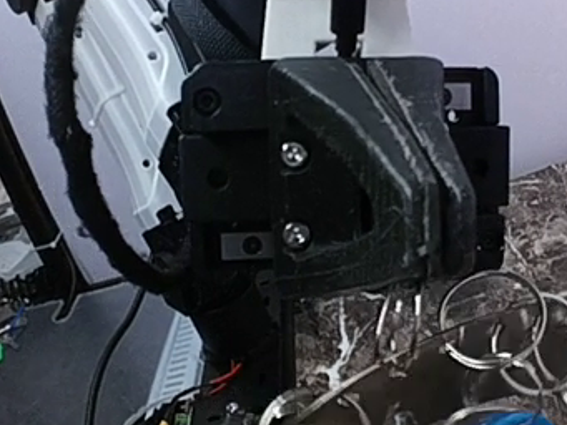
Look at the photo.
**Which sits further from the lens, pixel column 187, row 146 or pixel column 486, row 39?
A. pixel column 486, row 39
B. pixel column 187, row 146**
A

**What's the camera depth reading for pixel column 70, row 47?
A. 5.6 centimeters
B. 11.3 centimeters
C. 45.2 centimeters
D. 22.6 centimeters**
B

**Give me the depth of pixel column 77, row 131.
A. 42.9 centimeters
B. 22.1 centimeters
C. 11.4 centimeters**
C

